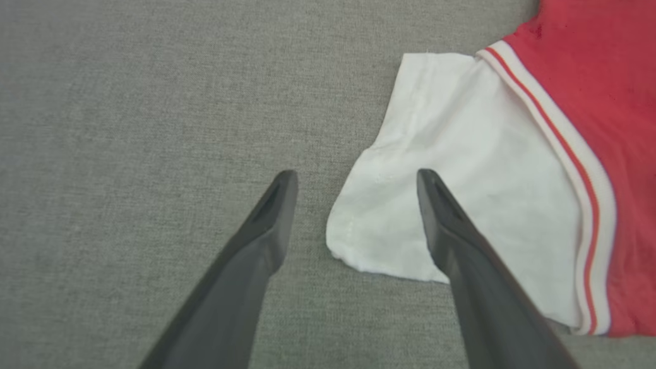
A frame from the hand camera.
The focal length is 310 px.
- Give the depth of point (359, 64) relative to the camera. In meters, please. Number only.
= 0.173
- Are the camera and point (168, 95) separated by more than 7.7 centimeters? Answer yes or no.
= Yes
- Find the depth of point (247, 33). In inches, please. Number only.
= 7.0
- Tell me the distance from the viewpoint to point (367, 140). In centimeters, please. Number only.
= 15.8
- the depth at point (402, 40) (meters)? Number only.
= 0.182
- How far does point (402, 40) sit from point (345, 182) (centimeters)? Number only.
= 10.5
